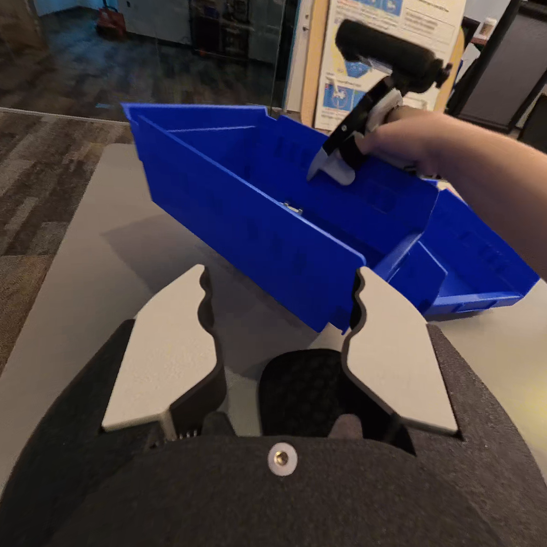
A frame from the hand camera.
If I'm looking through this camera, how far away is the spot at (123, 412)?
6.1 cm.
If I'm looking through this camera, how far away is the spot at (201, 20)?
486.9 cm.
If I'm looking through this camera, how far away is the spot at (419, 201)?
30.2 cm.
If I'm looking through this camera, how far away is the spot at (422, 334)?
8.2 cm.
